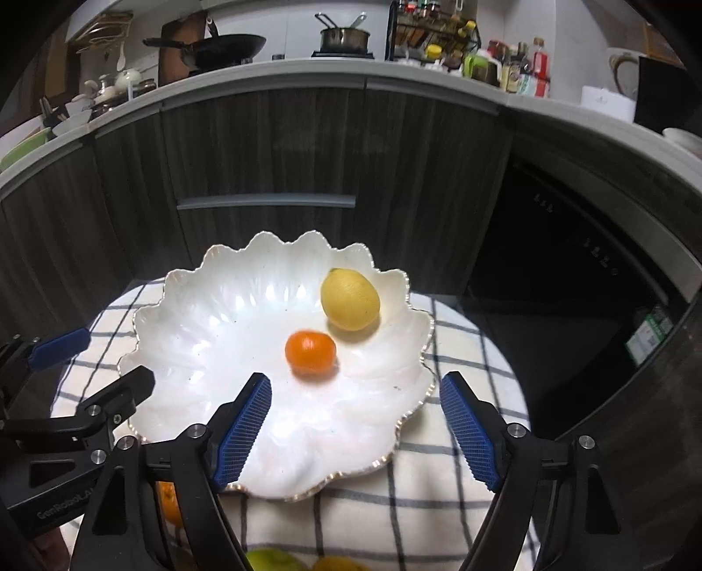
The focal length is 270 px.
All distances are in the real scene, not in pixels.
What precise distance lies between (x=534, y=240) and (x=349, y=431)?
0.565 metres

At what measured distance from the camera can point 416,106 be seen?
1.762 ft

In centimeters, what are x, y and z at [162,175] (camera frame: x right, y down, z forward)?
(-61.2, -40.5, 62.9)

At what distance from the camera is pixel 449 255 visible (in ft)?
2.784

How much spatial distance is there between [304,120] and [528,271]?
664 millimetres

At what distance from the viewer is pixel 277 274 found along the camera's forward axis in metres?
0.321

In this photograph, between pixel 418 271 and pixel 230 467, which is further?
pixel 418 271

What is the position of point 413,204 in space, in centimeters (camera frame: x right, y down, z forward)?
(16.8, -28.2, 73.4)

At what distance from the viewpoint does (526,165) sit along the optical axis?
1.636ft

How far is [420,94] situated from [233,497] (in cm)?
80.7

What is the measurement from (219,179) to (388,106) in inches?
20.35

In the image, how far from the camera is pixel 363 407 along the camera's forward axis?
226 mm

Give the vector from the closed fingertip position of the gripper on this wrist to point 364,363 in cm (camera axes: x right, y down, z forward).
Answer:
(0.8, 2.3, 13.4)

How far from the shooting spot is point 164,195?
0.679 meters

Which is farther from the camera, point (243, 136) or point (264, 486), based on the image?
point (243, 136)

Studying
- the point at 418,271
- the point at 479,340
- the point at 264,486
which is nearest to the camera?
the point at 264,486

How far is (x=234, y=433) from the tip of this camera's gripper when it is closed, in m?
0.068

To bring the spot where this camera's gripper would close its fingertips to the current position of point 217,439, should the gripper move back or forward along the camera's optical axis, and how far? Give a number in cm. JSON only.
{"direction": "back", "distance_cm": 6.0}

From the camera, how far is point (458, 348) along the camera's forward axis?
11.62 inches

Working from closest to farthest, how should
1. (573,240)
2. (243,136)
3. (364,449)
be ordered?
(364,449) → (573,240) → (243,136)

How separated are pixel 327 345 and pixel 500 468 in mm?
188

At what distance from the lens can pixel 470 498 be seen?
0.173 metres

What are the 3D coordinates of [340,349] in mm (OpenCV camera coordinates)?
(-16, 49, 280)

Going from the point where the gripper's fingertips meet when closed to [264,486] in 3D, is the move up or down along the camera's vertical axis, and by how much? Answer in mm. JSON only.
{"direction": "down", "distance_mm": 89}

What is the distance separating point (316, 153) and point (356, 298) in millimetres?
561

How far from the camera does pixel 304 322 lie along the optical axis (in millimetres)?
305
